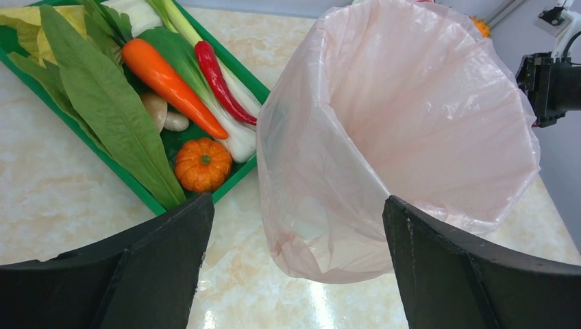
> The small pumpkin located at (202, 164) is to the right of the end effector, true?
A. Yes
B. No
B.
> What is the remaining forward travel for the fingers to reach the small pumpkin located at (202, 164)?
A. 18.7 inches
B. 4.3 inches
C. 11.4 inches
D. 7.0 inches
D.
